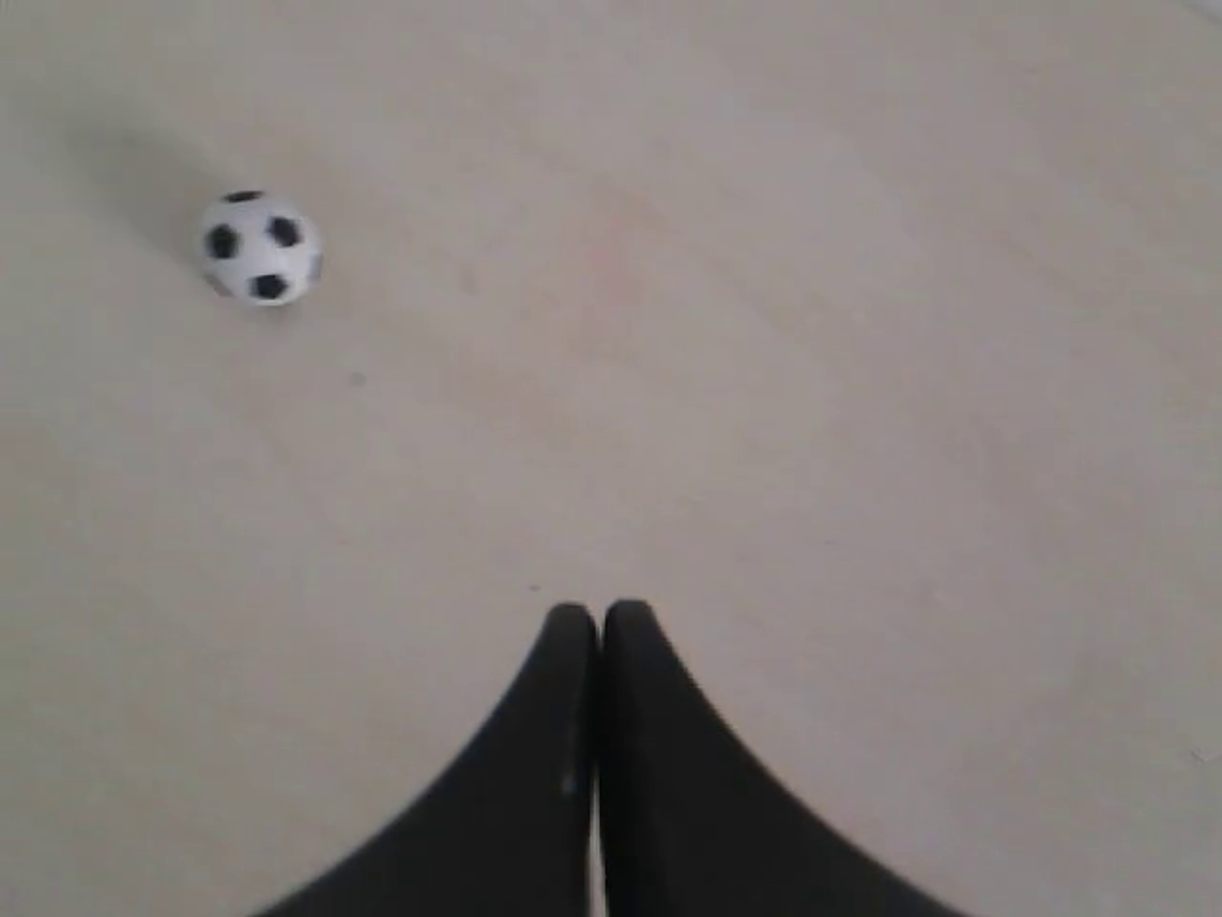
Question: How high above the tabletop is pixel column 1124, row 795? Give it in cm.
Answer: Its height is 0.0 cm.

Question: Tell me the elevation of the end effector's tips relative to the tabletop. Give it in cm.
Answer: The drop is 18.2 cm.

